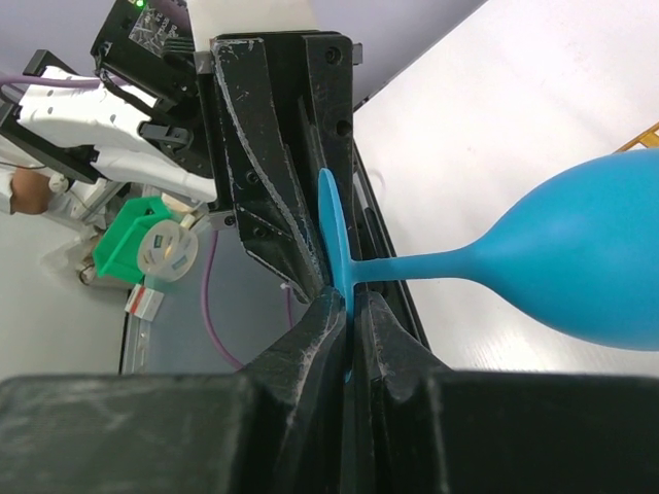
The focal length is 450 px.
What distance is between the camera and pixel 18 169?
133.6 cm

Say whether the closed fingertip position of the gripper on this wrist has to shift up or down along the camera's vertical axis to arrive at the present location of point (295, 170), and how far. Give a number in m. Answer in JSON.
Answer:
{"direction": "up", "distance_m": 0.051}

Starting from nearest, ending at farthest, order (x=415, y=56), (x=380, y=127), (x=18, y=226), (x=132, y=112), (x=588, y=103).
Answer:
(x=132, y=112) < (x=588, y=103) < (x=380, y=127) < (x=415, y=56) < (x=18, y=226)

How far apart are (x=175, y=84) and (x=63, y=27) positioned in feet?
1.499

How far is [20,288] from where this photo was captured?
91.81 inches

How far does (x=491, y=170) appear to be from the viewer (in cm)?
48.0

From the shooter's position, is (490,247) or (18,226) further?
(18,226)

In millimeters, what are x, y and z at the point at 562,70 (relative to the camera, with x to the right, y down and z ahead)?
(257, -195, 469)

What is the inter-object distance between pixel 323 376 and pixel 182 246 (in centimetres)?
80.4

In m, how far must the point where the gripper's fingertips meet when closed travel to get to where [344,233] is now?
0.023

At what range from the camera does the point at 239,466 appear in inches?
1.43

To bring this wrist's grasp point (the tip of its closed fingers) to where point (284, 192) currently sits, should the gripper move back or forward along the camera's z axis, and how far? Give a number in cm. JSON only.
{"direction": "forward", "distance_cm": 3.7}

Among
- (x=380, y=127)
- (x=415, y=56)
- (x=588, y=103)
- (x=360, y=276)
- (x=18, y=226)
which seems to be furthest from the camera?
(x=18, y=226)

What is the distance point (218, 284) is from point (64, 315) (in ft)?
6.797

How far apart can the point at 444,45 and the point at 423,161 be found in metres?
0.196

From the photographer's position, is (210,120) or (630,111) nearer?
(210,120)

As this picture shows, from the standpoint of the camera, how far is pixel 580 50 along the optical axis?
0.464 meters

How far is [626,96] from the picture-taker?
1.334 ft

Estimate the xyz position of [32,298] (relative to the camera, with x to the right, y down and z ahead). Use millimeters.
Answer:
(-1504, 264, 2342)

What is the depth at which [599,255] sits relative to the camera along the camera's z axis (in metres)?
0.134

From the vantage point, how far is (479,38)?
579 millimetres

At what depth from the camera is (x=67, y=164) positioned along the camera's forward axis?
49.1 centimetres

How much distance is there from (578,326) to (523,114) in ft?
1.315

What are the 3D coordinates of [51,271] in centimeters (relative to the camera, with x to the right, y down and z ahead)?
(-151.8, 13.3, 252.6)

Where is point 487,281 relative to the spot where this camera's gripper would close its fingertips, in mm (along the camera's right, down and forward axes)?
(49, -5, 8)

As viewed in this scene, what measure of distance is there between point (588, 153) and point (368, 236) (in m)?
0.260
